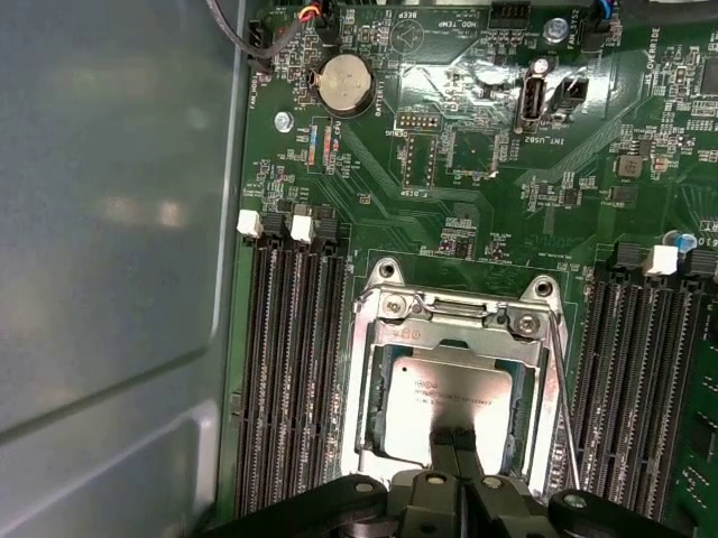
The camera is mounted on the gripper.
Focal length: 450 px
Question: Relative to the photo, should the chip be pushed down or up so it arrives at the shiny silver coin battery?
A. down
B. up
Answer: B. up

Question: At a 3.7 centimeters opening, is the shiny silver coin battery narrow enough for the gripper fingers?
A. Yes
B. No
Answer: A. Yes

